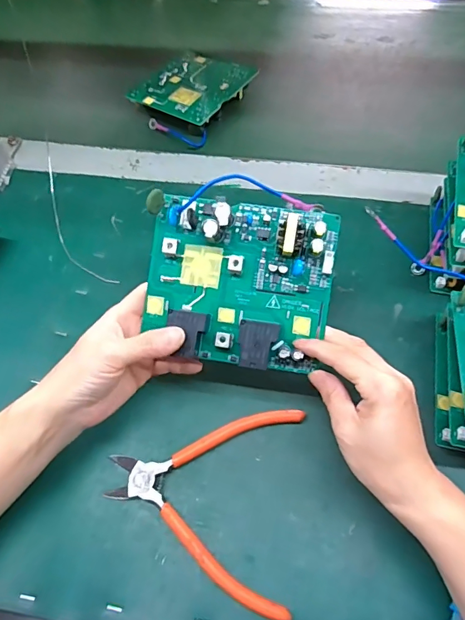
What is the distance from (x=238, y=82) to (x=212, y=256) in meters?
0.326

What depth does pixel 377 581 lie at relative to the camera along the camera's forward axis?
10.96 inches

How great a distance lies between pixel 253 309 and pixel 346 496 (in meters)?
0.149

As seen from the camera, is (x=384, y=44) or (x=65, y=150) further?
(x=384, y=44)

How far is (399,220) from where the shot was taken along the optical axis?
0.430 m

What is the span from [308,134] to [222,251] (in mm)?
301

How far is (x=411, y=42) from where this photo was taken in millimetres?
589

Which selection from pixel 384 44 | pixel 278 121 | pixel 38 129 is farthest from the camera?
pixel 38 129

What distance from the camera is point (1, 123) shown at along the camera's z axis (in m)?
0.637

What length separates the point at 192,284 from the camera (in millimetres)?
310

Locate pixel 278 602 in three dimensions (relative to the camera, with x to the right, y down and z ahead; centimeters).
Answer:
(3.0, 18.6, 27.1)

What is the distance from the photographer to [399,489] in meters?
0.247

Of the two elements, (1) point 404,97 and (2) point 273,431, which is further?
(1) point 404,97

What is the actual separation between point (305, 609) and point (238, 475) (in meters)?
0.091

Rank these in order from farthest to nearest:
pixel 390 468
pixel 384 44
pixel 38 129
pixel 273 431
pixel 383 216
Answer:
pixel 38 129 → pixel 384 44 → pixel 383 216 → pixel 273 431 → pixel 390 468

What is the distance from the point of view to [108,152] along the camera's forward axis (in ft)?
1.588

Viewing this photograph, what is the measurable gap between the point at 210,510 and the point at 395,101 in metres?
0.521

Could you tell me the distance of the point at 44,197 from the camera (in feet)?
1.518

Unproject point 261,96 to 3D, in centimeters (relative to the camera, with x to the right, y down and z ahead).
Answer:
(3.6, -26.8, 53.4)

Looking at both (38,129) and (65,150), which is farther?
(38,129)

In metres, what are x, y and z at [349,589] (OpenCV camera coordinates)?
(0.076, 0.181, 0.276)

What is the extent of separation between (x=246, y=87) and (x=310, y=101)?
0.271 ft

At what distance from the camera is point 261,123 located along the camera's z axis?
52.6cm
